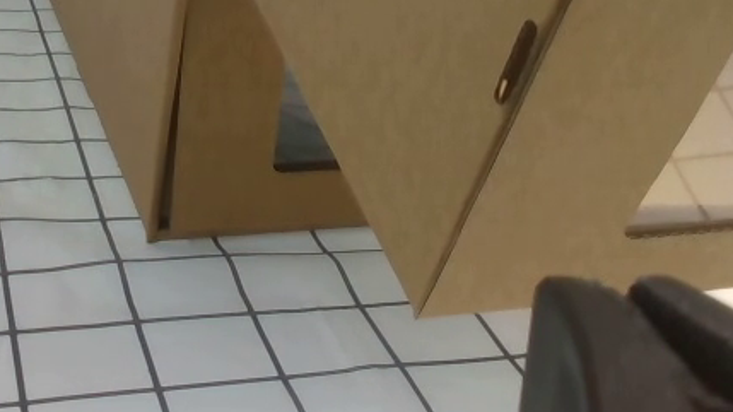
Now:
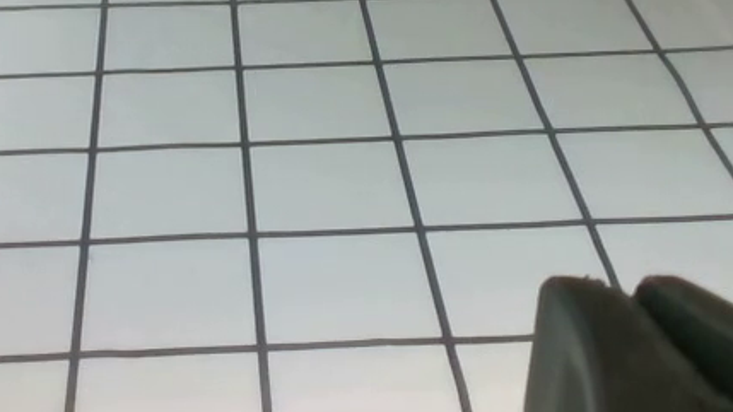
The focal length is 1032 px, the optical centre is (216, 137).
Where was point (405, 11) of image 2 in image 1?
[55, 344]
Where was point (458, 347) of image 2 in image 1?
out of view
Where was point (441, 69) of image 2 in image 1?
[85, 406]
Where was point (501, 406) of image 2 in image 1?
out of view
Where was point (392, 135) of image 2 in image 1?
out of view
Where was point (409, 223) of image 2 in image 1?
out of view
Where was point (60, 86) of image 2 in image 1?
out of view
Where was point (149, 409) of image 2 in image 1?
out of view
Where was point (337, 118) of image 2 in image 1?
out of view
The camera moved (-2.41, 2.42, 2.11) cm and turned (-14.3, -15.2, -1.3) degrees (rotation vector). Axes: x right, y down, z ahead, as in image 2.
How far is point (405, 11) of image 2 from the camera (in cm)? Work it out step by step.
Match in image 1: (55, 344)
Lens distortion: small
With the camera's turn undone = (55, 344) rotated by (14.3, 15.2, 1.3) degrees = (331, 81)
Shift in x = 331 - 405 = -74 px
Pixels from centre = 331 - 216 = 115 px
Depth = (focal length · move right - pixels from centre · move ahead) / shift = (1032 · (-2.41) - 115 · 2.11) / (-74) = (-2487.12 - 242.65) / (-74) = -2729.77 / (-74) = 36.9 cm
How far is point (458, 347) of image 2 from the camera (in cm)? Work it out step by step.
Match in image 1: out of view, so can't triangulate
Depth by eye ≈ 26.2 cm
